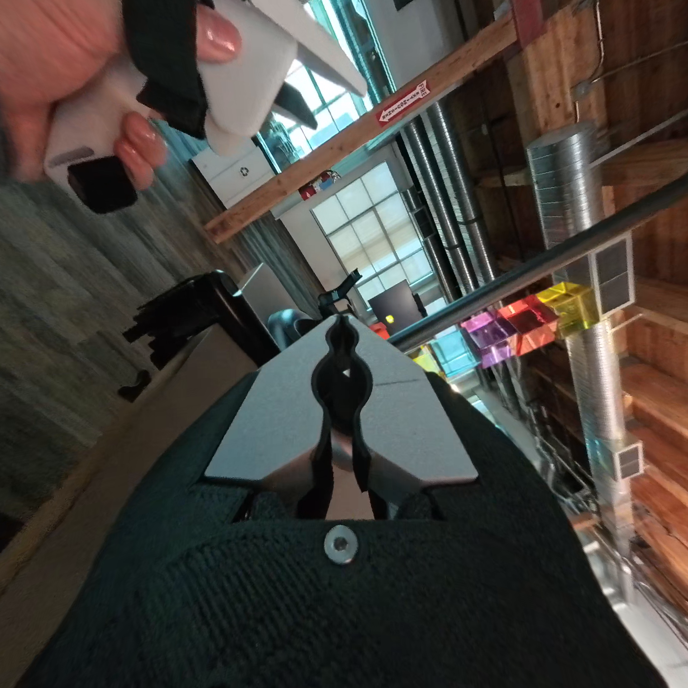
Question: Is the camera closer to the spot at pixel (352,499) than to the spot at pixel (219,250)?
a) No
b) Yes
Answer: b

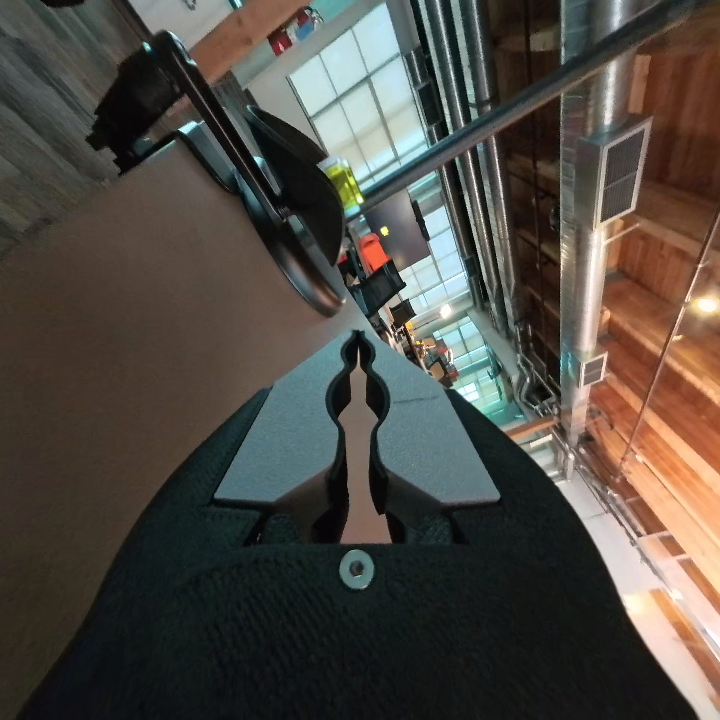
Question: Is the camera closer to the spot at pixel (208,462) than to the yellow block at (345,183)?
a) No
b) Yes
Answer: b

